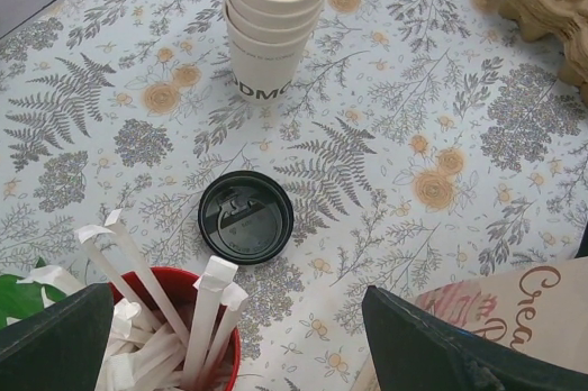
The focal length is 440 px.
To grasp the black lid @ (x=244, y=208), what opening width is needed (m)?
Approx. 0.092 meters.
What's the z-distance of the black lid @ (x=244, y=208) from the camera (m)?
Approx. 0.436 meters.
